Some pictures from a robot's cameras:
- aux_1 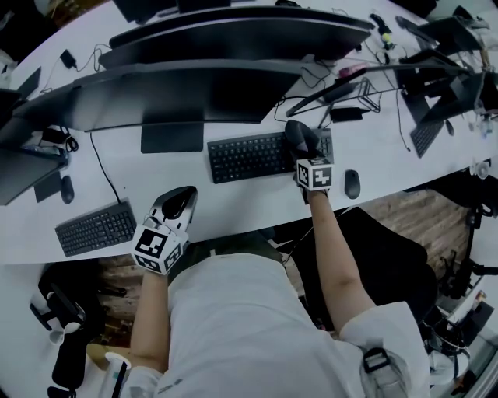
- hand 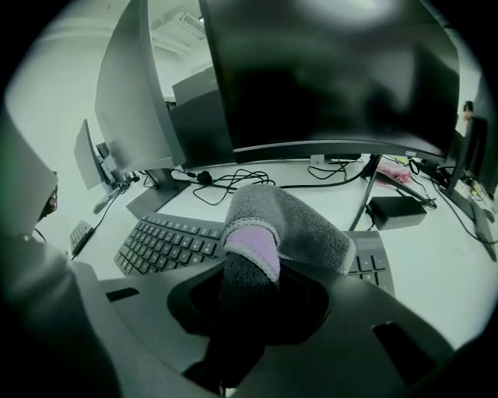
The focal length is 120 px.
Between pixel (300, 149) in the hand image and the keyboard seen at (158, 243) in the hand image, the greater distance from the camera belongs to the keyboard seen at (158, 243) in the hand image.
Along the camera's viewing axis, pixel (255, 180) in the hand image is 0.30 m out.
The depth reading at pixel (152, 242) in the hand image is 0.15 m.
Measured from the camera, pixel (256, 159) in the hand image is 0.13 m away.
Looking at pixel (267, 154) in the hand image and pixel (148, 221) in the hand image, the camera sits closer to pixel (267, 154) in the hand image.
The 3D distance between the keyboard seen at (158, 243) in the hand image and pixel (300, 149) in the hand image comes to 0.24 m.
